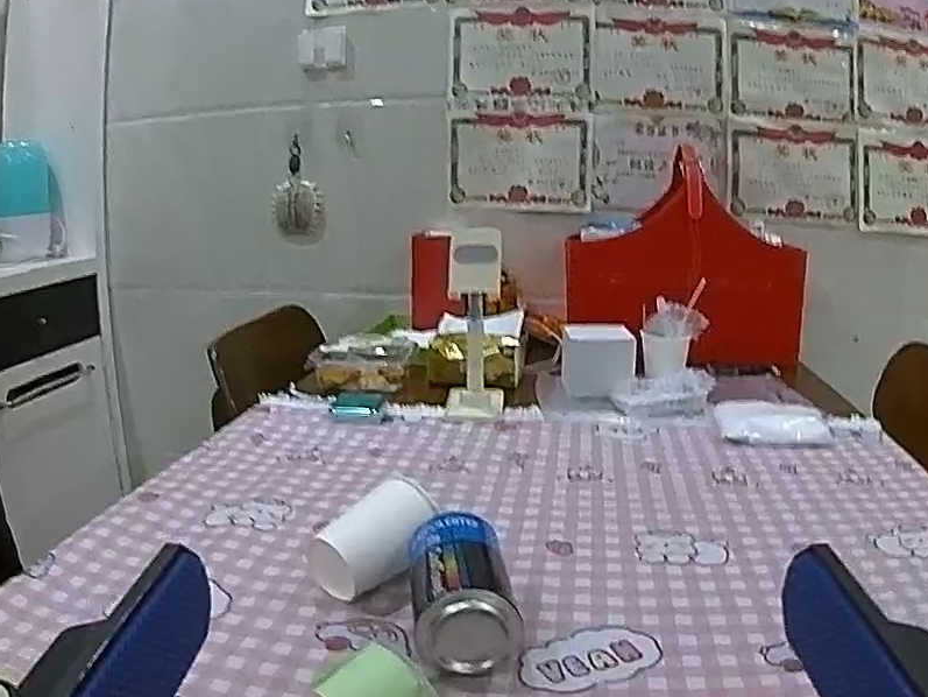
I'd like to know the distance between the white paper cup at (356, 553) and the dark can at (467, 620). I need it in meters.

0.118 m or so.

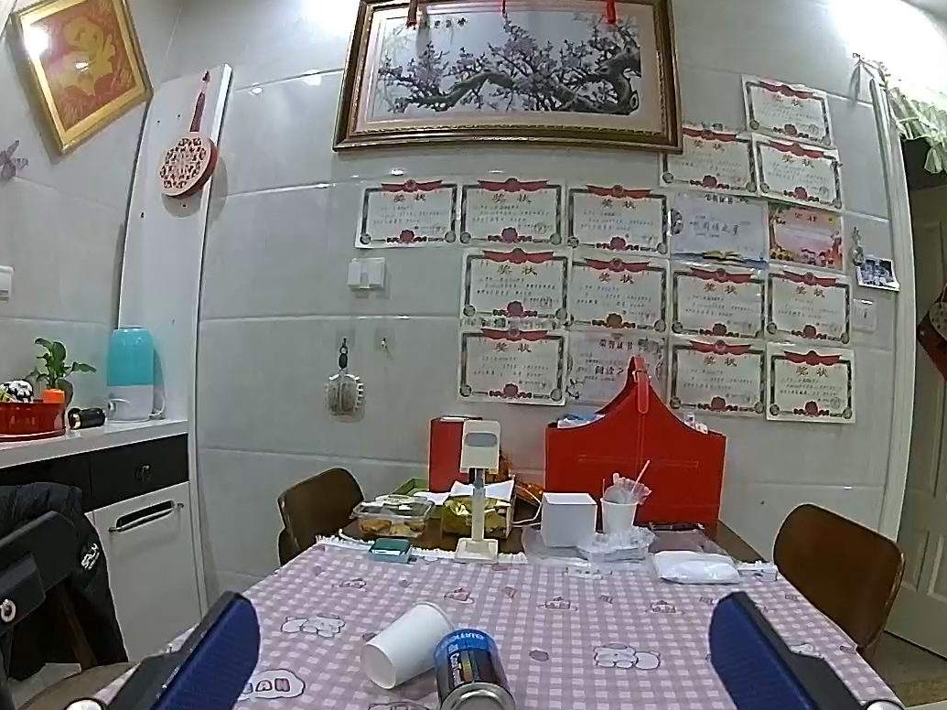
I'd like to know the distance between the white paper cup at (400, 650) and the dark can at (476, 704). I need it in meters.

0.119 m or so.

